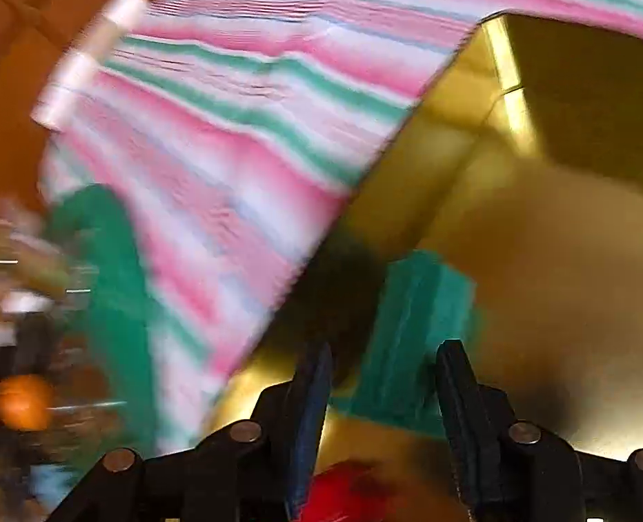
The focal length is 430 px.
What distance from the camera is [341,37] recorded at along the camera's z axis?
0.263 m

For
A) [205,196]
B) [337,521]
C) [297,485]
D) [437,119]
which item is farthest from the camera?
[205,196]

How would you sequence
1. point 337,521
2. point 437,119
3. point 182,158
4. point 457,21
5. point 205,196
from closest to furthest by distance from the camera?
point 337,521
point 437,119
point 457,21
point 205,196
point 182,158

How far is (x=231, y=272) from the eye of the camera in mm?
210

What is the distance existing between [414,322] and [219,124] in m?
0.231

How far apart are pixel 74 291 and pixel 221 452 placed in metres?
0.299

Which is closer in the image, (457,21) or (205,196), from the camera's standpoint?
(457,21)

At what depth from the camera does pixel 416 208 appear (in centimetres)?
17.2

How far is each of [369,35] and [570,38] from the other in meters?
0.151

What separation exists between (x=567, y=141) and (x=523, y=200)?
1.44 inches

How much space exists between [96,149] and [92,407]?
0.911 ft

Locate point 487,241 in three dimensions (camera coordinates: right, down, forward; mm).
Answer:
(69, -8, 167)

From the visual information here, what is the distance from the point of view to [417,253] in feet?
0.446

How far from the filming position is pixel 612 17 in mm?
165

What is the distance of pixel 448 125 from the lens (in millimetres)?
163

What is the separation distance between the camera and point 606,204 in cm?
14.4

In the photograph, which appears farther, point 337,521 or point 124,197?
point 124,197

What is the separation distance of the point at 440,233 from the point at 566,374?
8.1cm

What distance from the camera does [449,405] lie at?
0.091m

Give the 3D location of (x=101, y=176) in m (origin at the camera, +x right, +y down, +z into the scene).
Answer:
(-0.220, -0.079, 0.372)

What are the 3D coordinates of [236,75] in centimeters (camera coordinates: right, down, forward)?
(-7.2, -14.6, 31.2)

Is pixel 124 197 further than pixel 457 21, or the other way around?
pixel 124 197

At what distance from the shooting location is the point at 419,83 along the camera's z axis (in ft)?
0.713
